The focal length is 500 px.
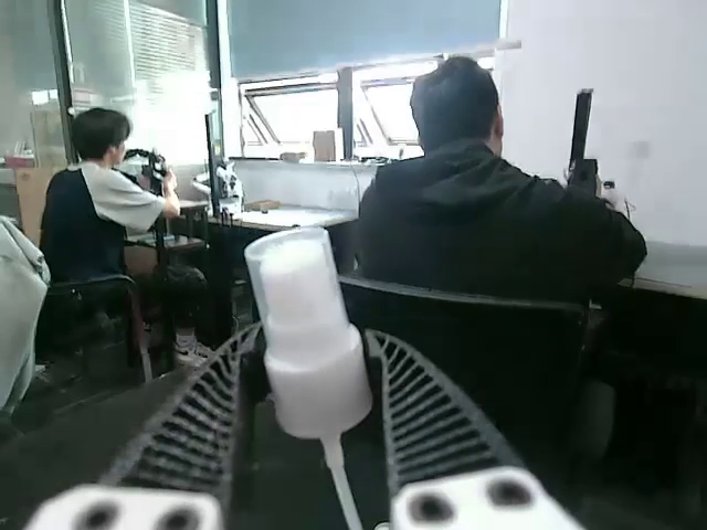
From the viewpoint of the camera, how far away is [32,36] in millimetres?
2693

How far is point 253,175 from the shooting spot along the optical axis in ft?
9.41

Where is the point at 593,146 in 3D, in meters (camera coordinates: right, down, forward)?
(0.837, -0.384, 1.718)

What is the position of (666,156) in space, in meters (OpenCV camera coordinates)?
(0.997, -0.321, 1.576)

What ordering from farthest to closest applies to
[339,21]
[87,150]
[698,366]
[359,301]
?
[339,21] → [87,150] → [698,366] → [359,301]

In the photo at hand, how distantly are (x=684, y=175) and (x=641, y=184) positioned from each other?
12.1 cm

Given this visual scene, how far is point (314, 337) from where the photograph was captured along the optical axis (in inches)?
4.55

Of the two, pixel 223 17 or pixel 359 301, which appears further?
pixel 223 17

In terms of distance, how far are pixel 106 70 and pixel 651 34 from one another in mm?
2718

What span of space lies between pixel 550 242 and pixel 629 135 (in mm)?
1189

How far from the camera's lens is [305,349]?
115mm

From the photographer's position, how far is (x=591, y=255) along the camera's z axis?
710 mm

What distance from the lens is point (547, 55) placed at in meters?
1.80

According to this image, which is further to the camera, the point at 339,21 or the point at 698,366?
the point at 339,21

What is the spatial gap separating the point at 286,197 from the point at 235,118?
66.9 centimetres

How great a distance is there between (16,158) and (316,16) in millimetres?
1811

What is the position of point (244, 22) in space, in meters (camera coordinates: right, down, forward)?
(-0.598, -1.366, 2.913)

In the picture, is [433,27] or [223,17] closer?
[433,27]

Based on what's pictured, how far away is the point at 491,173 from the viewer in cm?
76.7

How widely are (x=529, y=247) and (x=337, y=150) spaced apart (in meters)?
1.99

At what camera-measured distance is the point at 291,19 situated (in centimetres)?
269.4

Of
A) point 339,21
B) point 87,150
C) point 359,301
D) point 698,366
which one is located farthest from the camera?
point 339,21

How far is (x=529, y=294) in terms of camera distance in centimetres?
71.8
